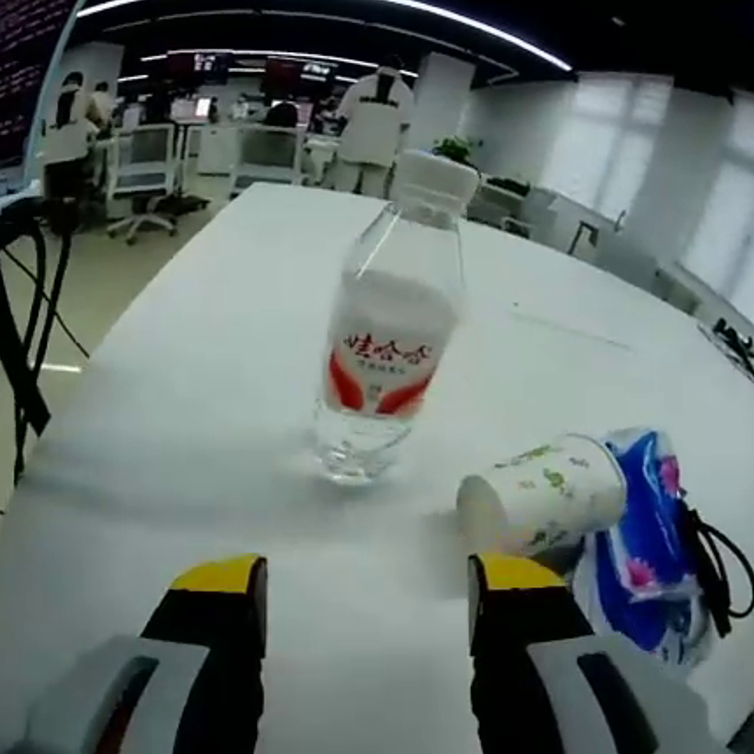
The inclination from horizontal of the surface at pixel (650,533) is 53 deg.
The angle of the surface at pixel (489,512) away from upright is 6 deg.
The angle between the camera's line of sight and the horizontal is 37 deg.
